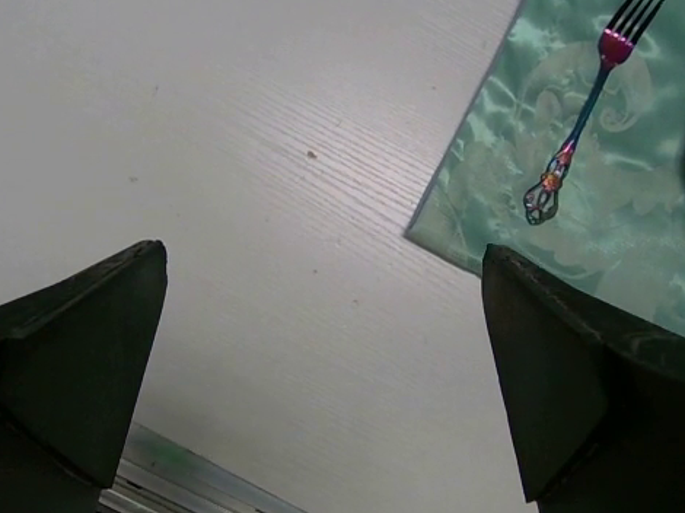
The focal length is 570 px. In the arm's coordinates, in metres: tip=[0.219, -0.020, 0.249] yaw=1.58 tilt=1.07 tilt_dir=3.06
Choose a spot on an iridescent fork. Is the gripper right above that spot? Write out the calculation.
Iridescent fork: pixel (630, 22)
Where the gripper would land: (276, 277)
Gap right in the image ≈ 0.263 m
Gap up in the image ≈ 0.195 m
Image right, in the arm's axes = (cos(yaw), sin(yaw)) = (cos(1.58), sin(1.58)) = (-0.009, 1.000)
Image up, in the arm's axes = (-sin(yaw), cos(yaw)) = (-1.000, -0.009)
Move = gap right × image right + gap up × image up = 0.263 × (-0.009, 1.000) + 0.195 × (-1.000, -0.009) = (-0.197, 0.261) m
Goal = tip + move = (0.219, -0.020) + (-0.197, 0.261) = (0.022, 0.241) m
Length of the move = √((-0.197)² + 0.261²) = 0.327 m
Lined up (within 0.02 m)? 0.327 ≥ 0.02, so no
